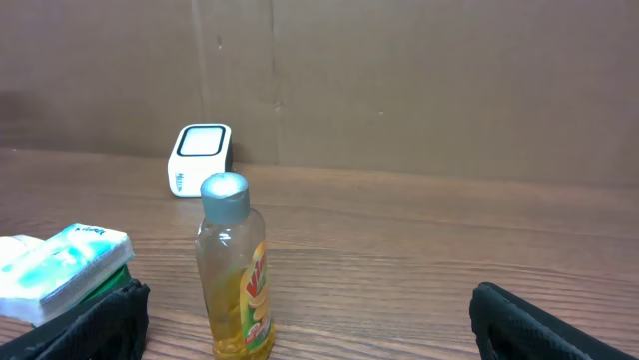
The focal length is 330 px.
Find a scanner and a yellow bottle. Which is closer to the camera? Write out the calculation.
Scanner: pixel (201, 159), depth ≈ 51.0 cm
Yellow bottle: pixel (232, 270), depth ≈ 21.8 cm
Depths: 21.8 < 51.0
Closer to the camera: yellow bottle
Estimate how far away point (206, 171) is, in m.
0.51
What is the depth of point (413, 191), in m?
0.55
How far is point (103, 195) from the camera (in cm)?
53.3
